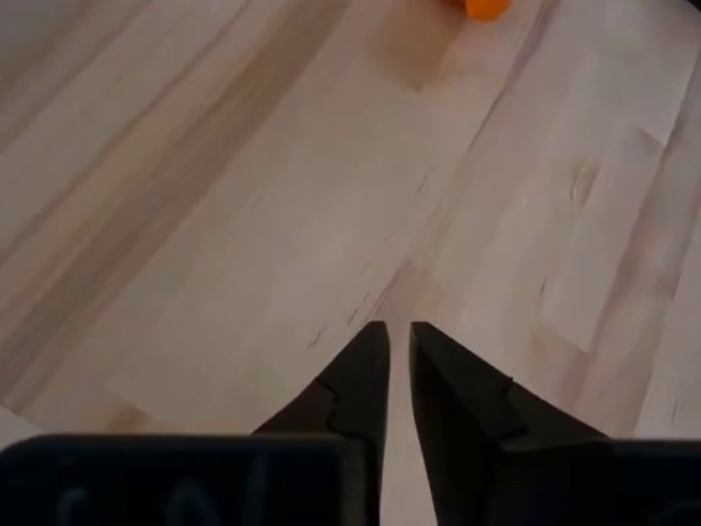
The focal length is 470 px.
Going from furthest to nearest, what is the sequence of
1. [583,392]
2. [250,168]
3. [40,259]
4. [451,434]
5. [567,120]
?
[567,120] → [583,392] → [250,168] → [40,259] → [451,434]

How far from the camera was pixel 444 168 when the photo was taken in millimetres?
302

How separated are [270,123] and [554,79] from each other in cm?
21.9

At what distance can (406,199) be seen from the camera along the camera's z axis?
0.29 meters

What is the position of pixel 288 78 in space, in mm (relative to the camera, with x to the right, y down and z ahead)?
(-37, -111, 285)

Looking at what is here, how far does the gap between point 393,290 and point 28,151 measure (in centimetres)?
19.9

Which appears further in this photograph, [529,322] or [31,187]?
[529,322]

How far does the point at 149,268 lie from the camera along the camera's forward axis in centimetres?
23.7

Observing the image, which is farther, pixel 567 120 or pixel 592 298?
pixel 567 120

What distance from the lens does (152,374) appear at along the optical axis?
0.23 meters

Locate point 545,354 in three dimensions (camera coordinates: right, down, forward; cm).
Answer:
(12.1, 5.7, 29.0)

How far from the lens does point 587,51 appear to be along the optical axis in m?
0.37

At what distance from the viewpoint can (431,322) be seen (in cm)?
27.3

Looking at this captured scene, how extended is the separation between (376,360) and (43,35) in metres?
0.27

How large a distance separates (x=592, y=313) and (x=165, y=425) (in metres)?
0.26

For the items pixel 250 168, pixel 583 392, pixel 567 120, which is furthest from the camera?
pixel 567 120

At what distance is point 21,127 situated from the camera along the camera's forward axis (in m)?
0.24

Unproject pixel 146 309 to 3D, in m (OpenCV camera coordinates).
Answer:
(-0.099, 0.022, 0.232)

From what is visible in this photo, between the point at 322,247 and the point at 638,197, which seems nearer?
the point at 322,247

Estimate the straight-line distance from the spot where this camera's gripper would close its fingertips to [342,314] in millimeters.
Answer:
151

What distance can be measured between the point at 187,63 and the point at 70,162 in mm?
85

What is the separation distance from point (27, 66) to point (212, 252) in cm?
13.3

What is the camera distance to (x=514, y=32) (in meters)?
0.35

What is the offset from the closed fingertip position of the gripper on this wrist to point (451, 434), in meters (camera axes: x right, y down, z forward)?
(0.003, 0.007, -0.034)

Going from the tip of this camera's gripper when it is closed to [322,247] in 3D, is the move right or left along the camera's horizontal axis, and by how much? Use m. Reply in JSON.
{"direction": "left", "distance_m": 0.029}

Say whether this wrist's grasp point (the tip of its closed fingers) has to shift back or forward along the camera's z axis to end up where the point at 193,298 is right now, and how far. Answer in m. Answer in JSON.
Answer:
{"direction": "forward", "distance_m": 0.130}

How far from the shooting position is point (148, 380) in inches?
8.84
